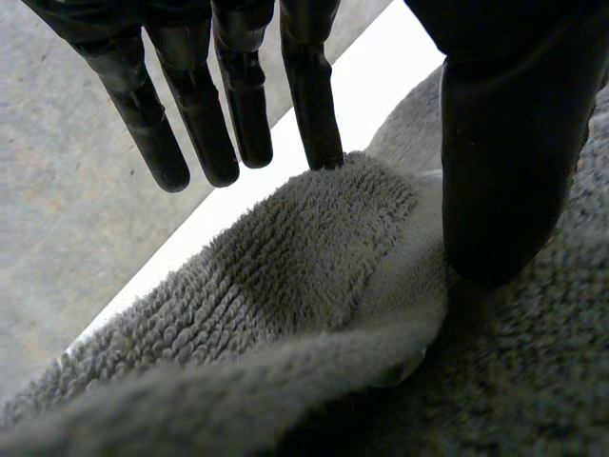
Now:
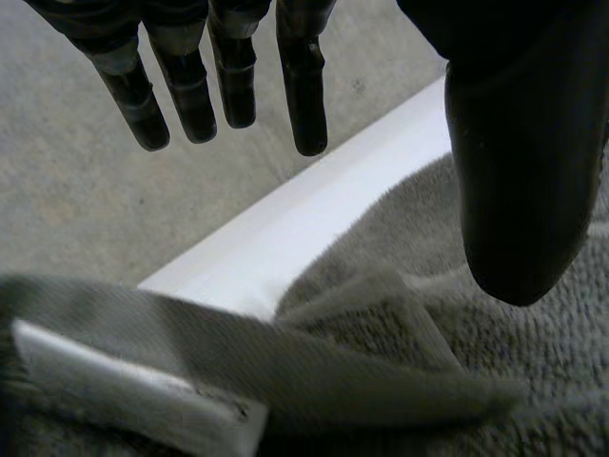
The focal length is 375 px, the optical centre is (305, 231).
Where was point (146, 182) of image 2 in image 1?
[131, 151]
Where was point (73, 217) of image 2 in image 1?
[67, 203]
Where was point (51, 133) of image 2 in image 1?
[16, 117]
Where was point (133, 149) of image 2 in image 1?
[110, 117]
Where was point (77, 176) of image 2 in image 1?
[58, 159]
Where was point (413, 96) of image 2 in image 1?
out of view
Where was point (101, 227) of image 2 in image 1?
[98, 207]
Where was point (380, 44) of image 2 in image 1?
out of view
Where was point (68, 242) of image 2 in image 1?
[69, 229]
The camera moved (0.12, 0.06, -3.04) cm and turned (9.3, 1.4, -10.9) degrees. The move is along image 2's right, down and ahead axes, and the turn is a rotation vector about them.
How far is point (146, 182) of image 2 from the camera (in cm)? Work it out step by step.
Same point in image 1: (131, 151)
Lens distortion: small
With the camera's turn undone = (131, 151) rotated by (-9.3, -1.4, 10.9) degrees = (137, 181)
Parallax in x = 137 - 146 = -9 px, too small to triangulate
Estimated depth ~ 54.8 cm
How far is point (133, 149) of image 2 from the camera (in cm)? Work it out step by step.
Same point in image 1: (110, 117)
Lens distortion: small
With the camera's turn undone = (110, 117) rotated by (-9.3, -1.4, 10.9) degrees = (126, 146)
Parallax in x = 126 - 133 = -7 px, too small to triangulate
Estimated depth ~ 53.7 cm
